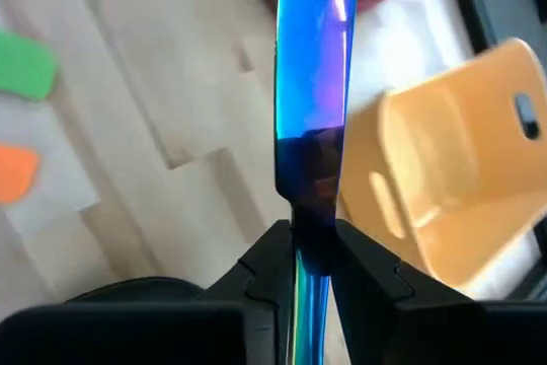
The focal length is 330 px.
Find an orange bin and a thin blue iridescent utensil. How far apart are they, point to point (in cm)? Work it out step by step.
Orange bin: pixel (453, 183), depth ≈ 33.9 cm
Thin blue iridescent utensil: pixel (313, 20), depth ≈ 8.0 cm
Gap in the image plane ≈ 17.0 cm
Depth gap = 33.9 − 8.0 = 25.9 cm
Straight-line distance = √(gap in the image plane² + depth gap²) = √(17.0² + 25.9²) = 31.0 cm
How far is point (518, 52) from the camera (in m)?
0.28
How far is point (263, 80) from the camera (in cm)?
25.2
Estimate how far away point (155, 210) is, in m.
0.21
